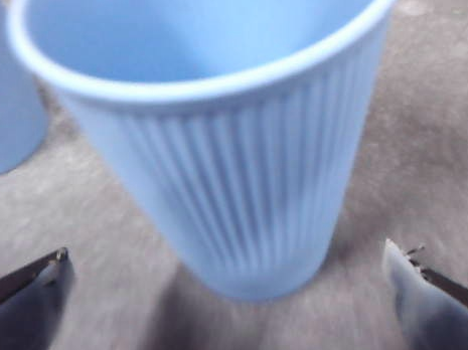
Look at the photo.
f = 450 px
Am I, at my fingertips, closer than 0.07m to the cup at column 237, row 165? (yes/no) Yes
